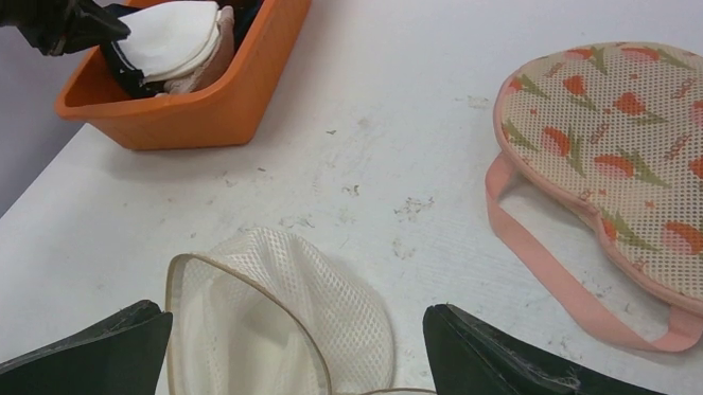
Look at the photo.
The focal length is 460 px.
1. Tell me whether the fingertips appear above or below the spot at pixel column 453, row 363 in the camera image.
above
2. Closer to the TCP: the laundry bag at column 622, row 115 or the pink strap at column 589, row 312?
the pink strap
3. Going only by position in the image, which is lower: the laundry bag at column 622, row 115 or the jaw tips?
the jaw tips
